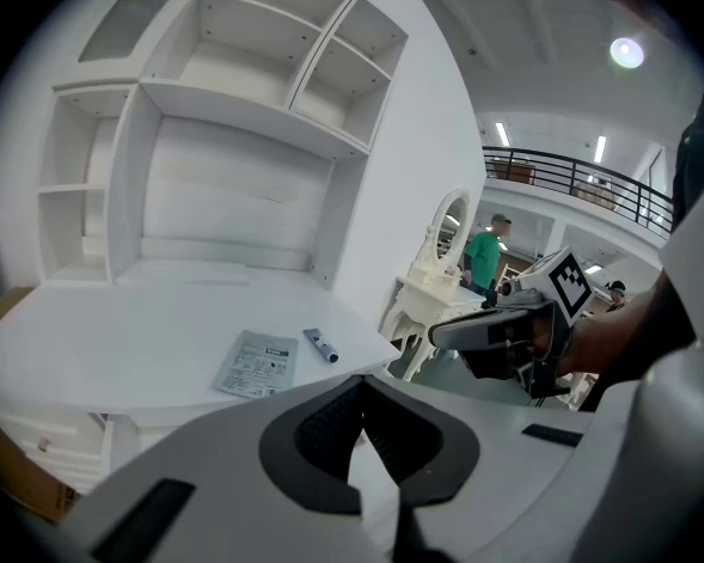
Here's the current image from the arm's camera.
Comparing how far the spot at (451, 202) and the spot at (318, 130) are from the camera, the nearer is the spot at (318, 130).
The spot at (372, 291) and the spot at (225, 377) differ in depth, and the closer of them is the spot at (225, 377).
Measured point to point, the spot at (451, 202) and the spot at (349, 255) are 100.2 cm apart.
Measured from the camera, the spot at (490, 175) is 322.3 cm away.
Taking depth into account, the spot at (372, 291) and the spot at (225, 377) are 104.3 cm apart.
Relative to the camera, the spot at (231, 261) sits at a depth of 63.8 cm.
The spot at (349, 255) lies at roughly 97.7 cm from the camera.
